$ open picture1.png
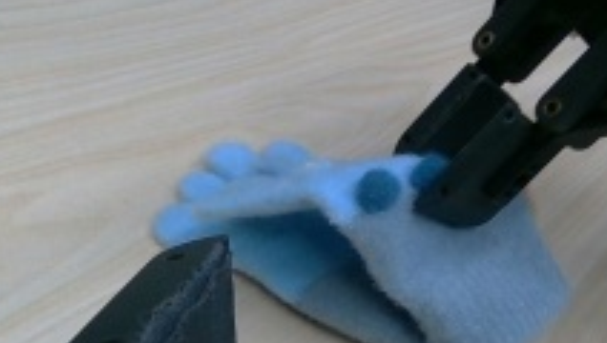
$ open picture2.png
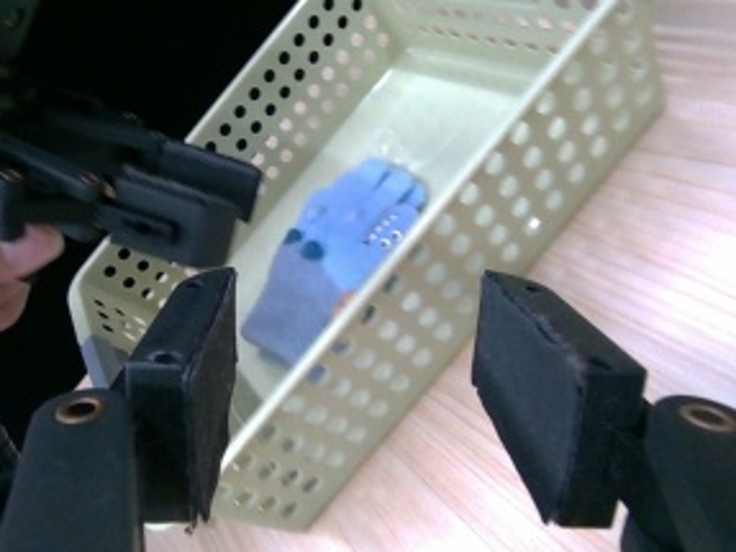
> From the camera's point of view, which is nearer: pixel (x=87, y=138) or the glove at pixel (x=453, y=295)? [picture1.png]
Looks like the glove at pixel (x=453, y=295).
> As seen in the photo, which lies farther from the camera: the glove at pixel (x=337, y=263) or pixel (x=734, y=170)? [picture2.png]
The glove at pixel (x=337, y=263) is deeper.
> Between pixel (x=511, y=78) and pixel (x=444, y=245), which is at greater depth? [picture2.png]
Pixel (x=511, y=78) is further.
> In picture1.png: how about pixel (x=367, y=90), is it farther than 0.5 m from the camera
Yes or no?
no
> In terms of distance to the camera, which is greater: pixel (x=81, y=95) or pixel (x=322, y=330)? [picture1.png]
It would be pixel (x=81, y=95).
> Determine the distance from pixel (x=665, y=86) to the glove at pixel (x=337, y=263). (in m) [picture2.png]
Just about 0.178 m.
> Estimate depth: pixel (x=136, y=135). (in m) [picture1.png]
That's 0.252 m.
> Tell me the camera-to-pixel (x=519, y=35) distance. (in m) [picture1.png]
0.180 m from the camera.
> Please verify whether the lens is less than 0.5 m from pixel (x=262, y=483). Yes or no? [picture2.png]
yes
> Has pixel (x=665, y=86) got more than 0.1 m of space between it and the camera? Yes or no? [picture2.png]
yes
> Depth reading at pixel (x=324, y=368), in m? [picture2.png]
Estimated at 0.214 m.
